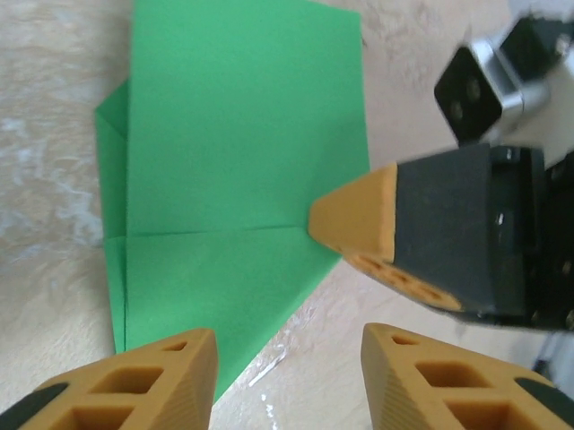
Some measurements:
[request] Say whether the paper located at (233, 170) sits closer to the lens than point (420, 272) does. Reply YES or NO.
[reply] NO
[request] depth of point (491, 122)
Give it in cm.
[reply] 15.4cm
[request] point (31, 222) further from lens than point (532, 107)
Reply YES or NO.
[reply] NO
